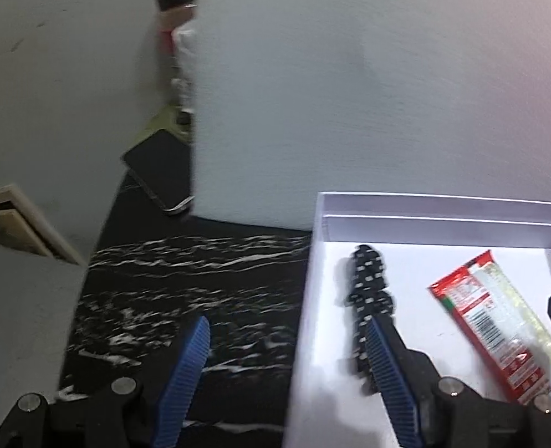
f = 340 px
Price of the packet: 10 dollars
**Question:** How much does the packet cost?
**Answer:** The packet costs 10 dollars.

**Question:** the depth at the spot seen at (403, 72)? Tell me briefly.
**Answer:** It's roughly 7.7 inches from the lens.

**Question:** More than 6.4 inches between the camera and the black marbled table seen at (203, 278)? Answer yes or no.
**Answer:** yes

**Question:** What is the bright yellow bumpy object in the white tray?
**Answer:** The bumpy object in the tray is black, not yellow, and it looks like a narrow, lumpy strip.

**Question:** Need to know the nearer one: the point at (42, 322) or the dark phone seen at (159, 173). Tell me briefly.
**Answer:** The nearer one is the dark phone seen at (159, 173).

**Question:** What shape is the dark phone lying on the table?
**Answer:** The phone is a flat rectangle.

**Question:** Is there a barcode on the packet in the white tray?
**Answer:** Yes, there is.

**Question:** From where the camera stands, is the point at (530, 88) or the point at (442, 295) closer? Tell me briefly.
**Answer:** It's the point at (530, 88).

